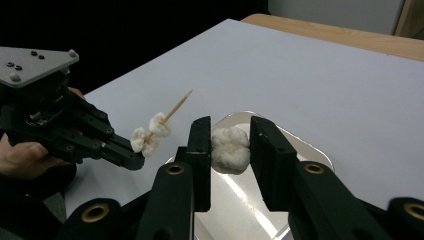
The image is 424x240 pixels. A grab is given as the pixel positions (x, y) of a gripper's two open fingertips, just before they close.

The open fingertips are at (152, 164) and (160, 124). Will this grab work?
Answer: Yes

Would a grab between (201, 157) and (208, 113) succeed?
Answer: No

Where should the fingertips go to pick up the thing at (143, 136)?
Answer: [[124, 144], [190, 141]]

